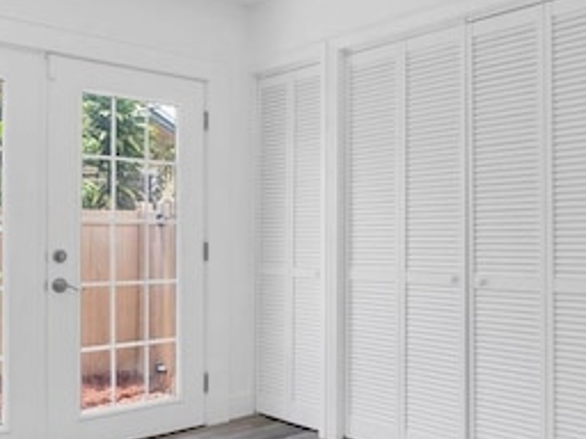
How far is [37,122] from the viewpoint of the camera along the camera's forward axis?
3563 mm

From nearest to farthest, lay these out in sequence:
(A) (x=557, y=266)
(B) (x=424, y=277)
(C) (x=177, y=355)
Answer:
(A) (x=557, y=266) → (B) (x=424, y=277) → (C) (x=177, y=355)

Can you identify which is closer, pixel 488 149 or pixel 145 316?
pixel 488 149

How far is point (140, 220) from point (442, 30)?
1.83 meters

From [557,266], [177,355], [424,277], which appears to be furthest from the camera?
[177,355]

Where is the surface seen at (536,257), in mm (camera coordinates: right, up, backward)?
(1003, -155, -2956)

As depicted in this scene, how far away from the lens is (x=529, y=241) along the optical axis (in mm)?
2980

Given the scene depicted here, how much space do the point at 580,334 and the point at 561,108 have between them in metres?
0.89

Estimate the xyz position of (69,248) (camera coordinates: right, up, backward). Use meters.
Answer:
(-1.08, -0.14, -3.66)

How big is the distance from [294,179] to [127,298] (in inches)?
43.2

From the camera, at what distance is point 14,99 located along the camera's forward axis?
3.51 meters

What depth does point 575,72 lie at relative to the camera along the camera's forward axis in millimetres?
2816

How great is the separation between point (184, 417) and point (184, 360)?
12.2 inches

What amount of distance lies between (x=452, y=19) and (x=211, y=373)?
2.31m

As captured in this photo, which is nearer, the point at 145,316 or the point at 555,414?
the point at 555,414

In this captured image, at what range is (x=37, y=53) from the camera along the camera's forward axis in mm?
3586

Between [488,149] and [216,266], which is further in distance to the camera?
[216,266]

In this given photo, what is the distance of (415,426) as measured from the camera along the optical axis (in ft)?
11.4

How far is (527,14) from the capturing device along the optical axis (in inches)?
118

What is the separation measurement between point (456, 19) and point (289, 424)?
234 cm

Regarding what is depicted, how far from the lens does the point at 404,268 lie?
3.52 metres

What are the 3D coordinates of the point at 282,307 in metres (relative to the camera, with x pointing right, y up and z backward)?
(-0.05, -0.50, -4.19)

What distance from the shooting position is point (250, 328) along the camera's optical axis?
4.36m
